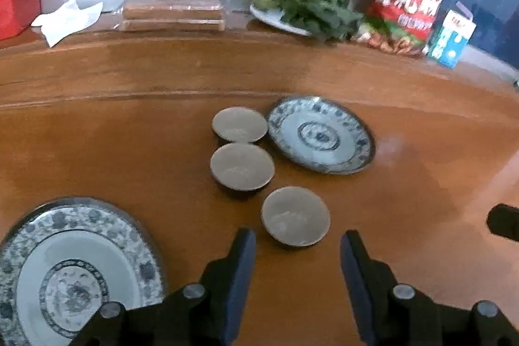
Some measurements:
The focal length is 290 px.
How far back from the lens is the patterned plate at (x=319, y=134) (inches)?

14.6 inches or so.

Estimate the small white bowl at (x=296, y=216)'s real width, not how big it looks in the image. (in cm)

Best guess: 6.0 centimeters.

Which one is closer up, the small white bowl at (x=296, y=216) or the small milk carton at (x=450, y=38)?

The nearer one is the small white bowl.

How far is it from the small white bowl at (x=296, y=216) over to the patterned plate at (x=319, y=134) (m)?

0.145 meters

